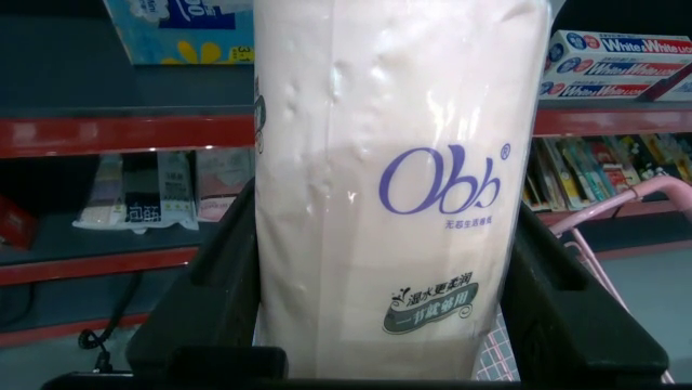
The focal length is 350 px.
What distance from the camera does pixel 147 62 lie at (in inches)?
14.85

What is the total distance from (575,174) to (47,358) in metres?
1.55

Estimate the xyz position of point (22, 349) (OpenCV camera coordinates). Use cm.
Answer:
(-88.9, 42.5, 96.7)

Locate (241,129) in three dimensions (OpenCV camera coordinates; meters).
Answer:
(-0.113, -0.072, 0.388)

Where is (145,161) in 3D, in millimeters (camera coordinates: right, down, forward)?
(-401, -67, 707)

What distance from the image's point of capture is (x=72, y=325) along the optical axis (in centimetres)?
95.9

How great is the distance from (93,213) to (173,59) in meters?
0.46

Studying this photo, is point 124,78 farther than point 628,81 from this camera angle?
No

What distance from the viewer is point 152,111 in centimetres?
36.3

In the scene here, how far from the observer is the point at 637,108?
1.689ft

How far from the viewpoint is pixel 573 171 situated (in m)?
0.97

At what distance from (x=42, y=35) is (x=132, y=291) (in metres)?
0.82

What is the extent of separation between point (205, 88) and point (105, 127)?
0.11 meters

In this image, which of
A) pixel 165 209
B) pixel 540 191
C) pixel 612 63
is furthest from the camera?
pixel 540 191

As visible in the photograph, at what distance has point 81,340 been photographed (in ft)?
3.20

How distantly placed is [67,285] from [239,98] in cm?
96.0

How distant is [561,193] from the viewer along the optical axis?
0.93 metres

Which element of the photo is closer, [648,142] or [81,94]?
[81,94]

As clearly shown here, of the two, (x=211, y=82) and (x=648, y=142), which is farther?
(x=648, y=142)

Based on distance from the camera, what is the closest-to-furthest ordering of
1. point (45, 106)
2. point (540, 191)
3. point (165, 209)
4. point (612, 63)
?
1. point (45, 106)
2. point (612, 63)
3. point (165, 209)
4. point (540, 191)

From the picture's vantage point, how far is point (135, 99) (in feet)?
1.19

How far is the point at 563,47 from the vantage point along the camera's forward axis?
398mm

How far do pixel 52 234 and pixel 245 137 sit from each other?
551mm
